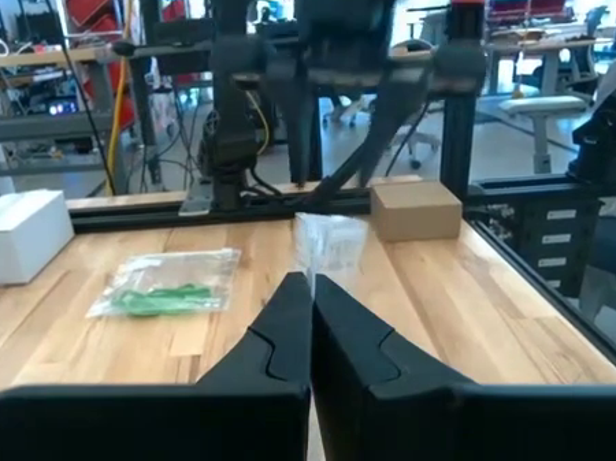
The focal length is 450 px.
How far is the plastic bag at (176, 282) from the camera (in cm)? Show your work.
Physical span ≈ 16.2 cm
Endpoints: (107, 287), (232, 279)
Apparent span = √((232 − 107)² + (287 − 279)²) = 125 px
Distance = focal length × physical span ÷ apparent span = 450 × 16.2 ÷ 125 = 58.3 cm
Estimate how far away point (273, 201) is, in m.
0.746
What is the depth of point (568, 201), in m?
0.706
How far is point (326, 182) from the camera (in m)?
0.727
